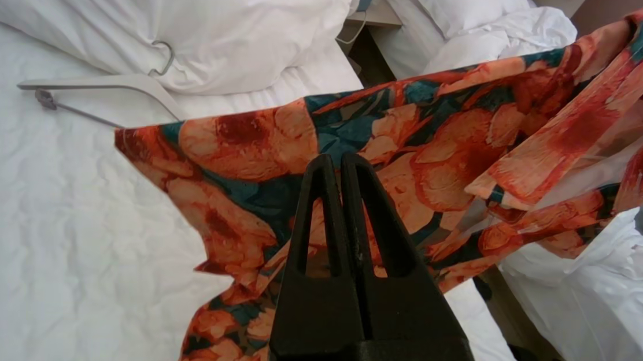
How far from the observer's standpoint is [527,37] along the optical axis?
1.61 meters

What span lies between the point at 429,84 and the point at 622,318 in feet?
4.01

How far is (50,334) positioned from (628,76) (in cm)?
72.9

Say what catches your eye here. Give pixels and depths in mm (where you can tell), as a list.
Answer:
- thicker white hanger (106, 82)
- pillow (235, 21): 884 mm

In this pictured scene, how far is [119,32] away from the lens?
2.702ft

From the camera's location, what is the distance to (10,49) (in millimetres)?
814

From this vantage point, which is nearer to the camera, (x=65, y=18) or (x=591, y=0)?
(x=65, y=18)

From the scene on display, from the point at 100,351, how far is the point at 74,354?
0.116 feet

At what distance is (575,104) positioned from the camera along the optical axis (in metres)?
0.19

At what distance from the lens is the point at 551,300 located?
119.1 cm

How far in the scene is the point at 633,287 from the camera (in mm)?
1072

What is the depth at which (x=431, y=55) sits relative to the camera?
1574mm

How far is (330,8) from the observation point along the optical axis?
1104 millimetres

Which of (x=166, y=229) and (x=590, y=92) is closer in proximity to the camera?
(x=590, y=92)

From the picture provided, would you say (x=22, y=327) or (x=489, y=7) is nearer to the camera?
(x=22, y=327)

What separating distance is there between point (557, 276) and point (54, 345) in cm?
126.3

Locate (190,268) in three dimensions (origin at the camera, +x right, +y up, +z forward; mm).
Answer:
(-245, -163, 684)

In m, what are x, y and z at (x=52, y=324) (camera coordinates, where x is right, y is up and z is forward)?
(-0.419, -0.224, 0.558)
